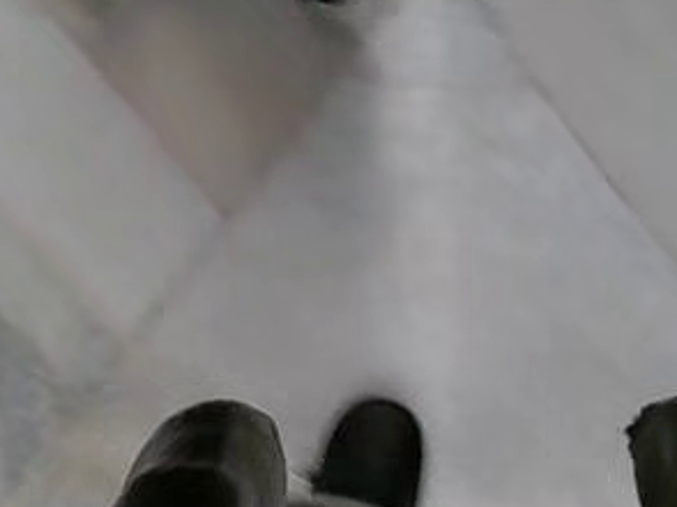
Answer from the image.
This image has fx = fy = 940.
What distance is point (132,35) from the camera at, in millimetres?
666 millimetres
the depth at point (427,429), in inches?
25 inches
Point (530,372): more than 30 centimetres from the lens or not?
Yes
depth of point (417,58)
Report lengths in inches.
26 inches
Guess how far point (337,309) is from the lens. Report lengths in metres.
0.64 metres
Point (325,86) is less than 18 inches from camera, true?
No
